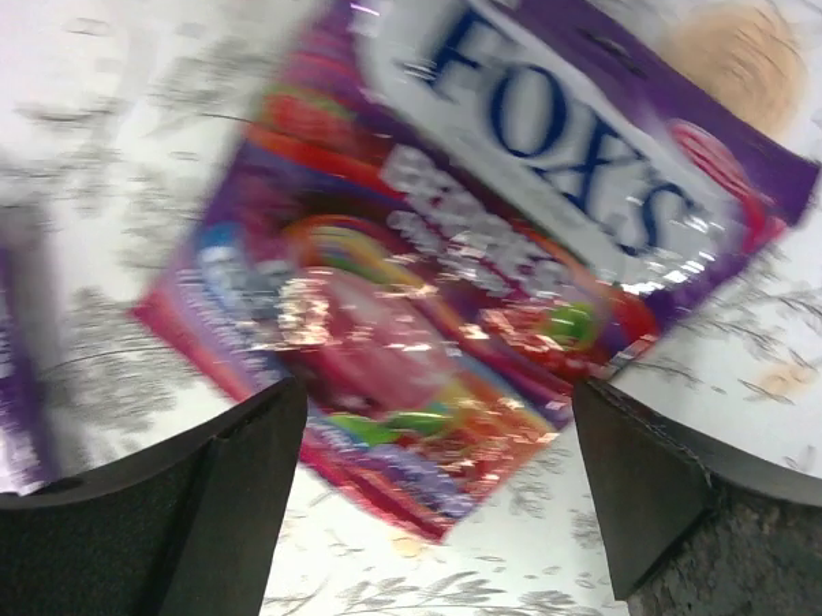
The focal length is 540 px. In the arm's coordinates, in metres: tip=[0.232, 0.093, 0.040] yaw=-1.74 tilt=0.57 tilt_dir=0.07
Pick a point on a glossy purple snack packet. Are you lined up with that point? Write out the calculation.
Glossy purple snack packet: at (29, 465)
Spot straight below the gripper: (444, 377)
Gap right in the image ≈ -0.159 m
Gap up in the image ≈ -0.047 m
Image right, in the arm's axes = (cos(yaw), sin(yaw)) = (cos(-1.74), sin(-1.74)) = (-0.168, -0.986)
Image up, in the arm's axes = (-sin(yaw), cos(yaw)) = (0.986, -0.168)
Move = gap right × image right + gap up × image up = -0.159 × (-0.168, -0.986) + (-0.047) × (0.986, -0.168) = (-0.020, 0.165) m
Target = tip + move = (0.232, 0.093) + (-0.020, 0.165) = (0.212, 0.258) m
Distance to move = √((-0.020)² + 0.165²) = 0.166 m
Lined up (within 0.02 m)? 0.166 ≥ 0.02, so no
